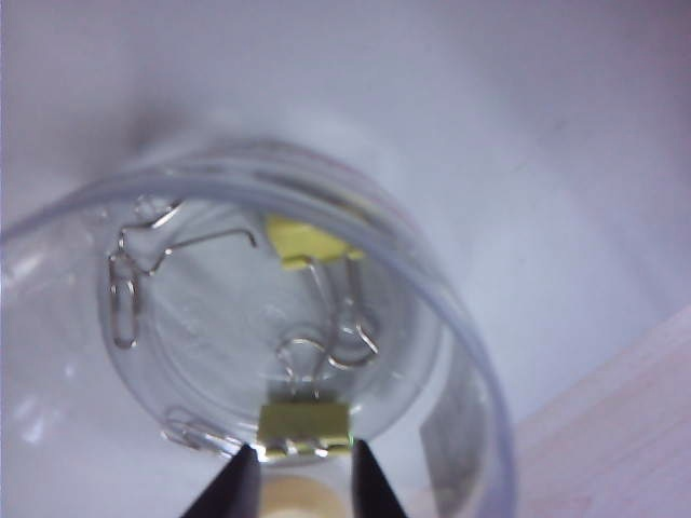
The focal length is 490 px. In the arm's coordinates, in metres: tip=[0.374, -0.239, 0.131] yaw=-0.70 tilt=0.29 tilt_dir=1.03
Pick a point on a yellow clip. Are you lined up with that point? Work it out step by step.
Yellow clip: at (305, 428)
Going straight down, the gripper lands at: (331, 353)
Offset right in the image ≈ -0.006 m
Offset up in the image ≈ -0.021 m
Image right, in the arm's axes = (cos(yaw), sin(yaw)) = (cos(-0.70), sin(-0.70)) = (0.765, -0.644)
Image up, in the arm's axes = (-sin(yaw), cos(yaw)) = (0.644, 0.765)
Move = offset right × image right + offset up × image up = -0.006 × (0.765, -0.644) + (-0.021) × (0.644, 0.765) = (-0.018, -0.012) m
Target = tip + move = (0.374, -0.239) + (-0.018, -0.012) = (0.356, -0.251) m
Length of the move = √((-0.018)² + (-0.012)²) = 0.022 m
Lined up (within 0.02 m)? 0.022 ≥ 0.02, so no
